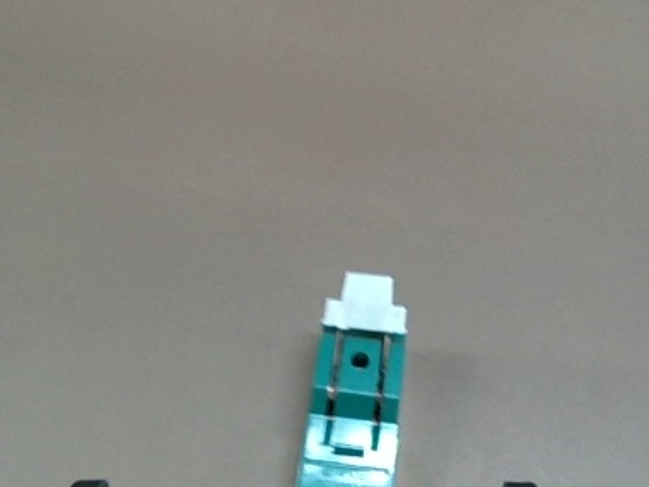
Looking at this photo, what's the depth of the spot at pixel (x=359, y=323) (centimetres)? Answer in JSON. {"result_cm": 30.7}
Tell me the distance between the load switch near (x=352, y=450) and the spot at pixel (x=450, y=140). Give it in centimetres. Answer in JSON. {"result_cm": 22.6}
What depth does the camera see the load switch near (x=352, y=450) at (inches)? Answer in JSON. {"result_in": 11.6}
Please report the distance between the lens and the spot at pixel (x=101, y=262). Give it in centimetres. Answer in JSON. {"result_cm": 38.7}
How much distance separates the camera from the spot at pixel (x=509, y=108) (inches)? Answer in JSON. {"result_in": 17.8}
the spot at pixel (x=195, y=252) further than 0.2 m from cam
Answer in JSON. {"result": true}
